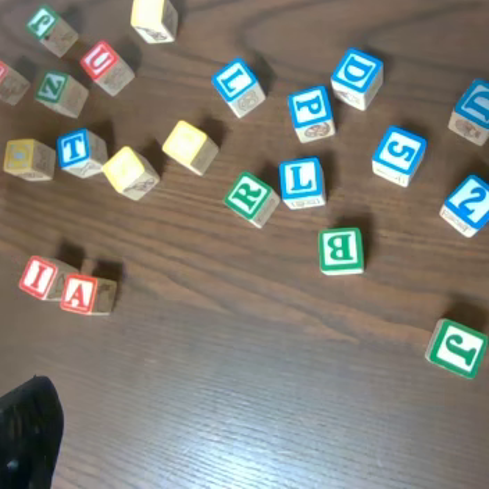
To come in line with the gripper, the cube at (482,106) has to travel across the image to the left.
The vertical direction in the image that takes the gripper away from the cube at (482,106) is down.
